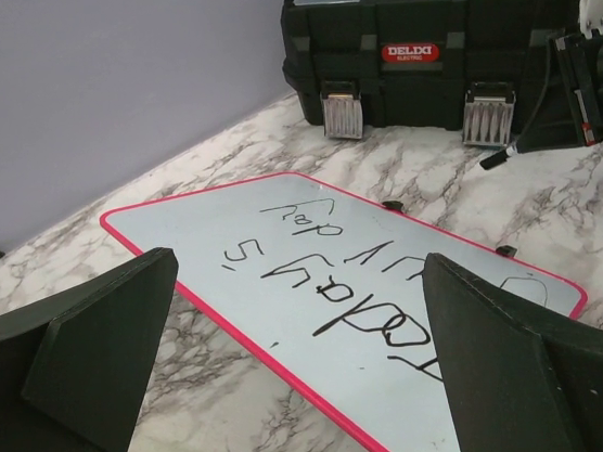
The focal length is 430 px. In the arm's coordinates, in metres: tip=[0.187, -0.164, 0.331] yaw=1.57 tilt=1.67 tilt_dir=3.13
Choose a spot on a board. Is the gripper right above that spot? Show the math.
Board: at (303, 267)
Where the gripper would land: (344, 412)
Error right in the image ≈ -0.038 m
Error up in the image ≈ 0.152 m
Image right, in the arm's axes = (cos(yaw), sin(yaw)) = (cos(1.57), sin(1.57)) = (0.001, 1.000)
Image up, in the arm's axes = (-sin(yaw), cos(yaw)) = (-1.000, 0.001)
Move = error right × image right + error up × image up = -0.038 × (0.001, 1.000) + 0.152 × (-1.000, 0.001) = (-0.152, -0.038) m
Goal = tip + move = (0.187, -0.164) + (-0.152, -0.038) = (0.035, -0.202) m
Distance to move = √((-0.152)² + (-0.038)²) = 0.157 m
Lined up (within 0.02 m)? 0.157 ≥ 0.02, so no
